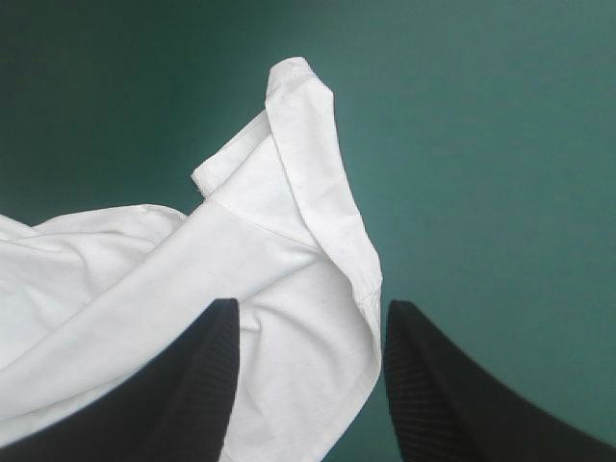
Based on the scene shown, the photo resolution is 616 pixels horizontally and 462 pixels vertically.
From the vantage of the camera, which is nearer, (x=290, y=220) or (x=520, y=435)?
(x=520, y=435)

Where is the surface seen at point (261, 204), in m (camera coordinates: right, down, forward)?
(-0.036, -0.003, 0.371)

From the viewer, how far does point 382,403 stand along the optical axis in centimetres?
33.8

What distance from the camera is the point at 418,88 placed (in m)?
0.386

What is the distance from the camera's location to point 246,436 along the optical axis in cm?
33.5

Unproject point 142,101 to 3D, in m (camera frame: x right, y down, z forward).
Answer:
(-0.136, -0.089, 0.396)

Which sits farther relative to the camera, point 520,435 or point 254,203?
point 254,203

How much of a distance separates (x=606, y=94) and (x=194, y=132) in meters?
0.327

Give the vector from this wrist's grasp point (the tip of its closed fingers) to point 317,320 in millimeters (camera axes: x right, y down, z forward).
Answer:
(6, 50, 229)

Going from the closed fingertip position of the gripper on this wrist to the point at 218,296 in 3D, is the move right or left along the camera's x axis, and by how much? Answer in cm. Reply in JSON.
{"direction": "left", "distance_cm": 6.7}

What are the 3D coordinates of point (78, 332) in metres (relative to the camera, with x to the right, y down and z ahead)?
(-0.168, 0.092, 0.353)

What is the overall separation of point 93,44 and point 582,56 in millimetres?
403

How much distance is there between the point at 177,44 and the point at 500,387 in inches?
15.45

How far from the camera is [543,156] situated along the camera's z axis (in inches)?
14.51

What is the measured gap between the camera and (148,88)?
398mm

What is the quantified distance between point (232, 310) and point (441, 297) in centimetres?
27.0

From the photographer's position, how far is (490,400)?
76mm

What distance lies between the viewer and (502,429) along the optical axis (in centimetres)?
6.7

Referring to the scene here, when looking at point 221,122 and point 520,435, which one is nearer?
point 520,435

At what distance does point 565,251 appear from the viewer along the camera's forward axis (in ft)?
1.156

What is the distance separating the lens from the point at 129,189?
380mm

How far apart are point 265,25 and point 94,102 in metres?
0.156

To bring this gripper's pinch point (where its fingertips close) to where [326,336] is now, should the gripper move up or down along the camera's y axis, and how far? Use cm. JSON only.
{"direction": "down", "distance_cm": 6.2}

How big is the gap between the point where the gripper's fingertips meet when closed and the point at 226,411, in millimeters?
28
